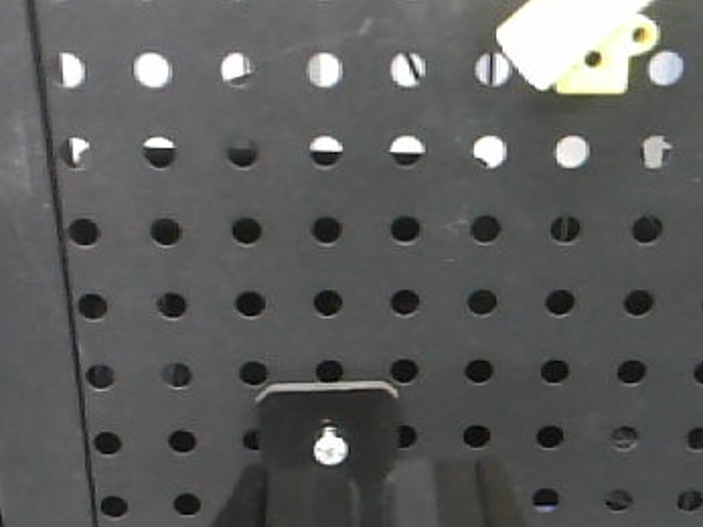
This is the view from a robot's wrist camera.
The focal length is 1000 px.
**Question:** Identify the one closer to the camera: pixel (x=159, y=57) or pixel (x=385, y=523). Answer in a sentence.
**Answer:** It looks like pixel (x=385, y=523) is nearer.

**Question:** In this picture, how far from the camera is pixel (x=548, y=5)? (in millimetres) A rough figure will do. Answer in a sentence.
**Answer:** I'd say 167 millimeters.

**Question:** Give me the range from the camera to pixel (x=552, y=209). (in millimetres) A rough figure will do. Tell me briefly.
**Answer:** 193 millimeters from the camera.

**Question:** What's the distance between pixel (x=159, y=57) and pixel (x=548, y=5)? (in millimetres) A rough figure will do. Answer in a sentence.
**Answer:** My estimate is 71 millimeters.

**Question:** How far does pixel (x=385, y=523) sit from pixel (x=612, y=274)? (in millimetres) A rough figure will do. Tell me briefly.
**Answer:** 113 millimeters

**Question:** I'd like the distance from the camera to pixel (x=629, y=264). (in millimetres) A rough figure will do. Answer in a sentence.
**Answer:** It's 197 millimeters away.

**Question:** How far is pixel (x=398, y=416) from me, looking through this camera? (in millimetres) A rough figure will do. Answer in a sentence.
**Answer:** The camera is 208 millimeters from pixel (x=398, y=416).

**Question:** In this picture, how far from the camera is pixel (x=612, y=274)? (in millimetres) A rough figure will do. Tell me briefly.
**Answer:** Estimated at 197 millimeters.

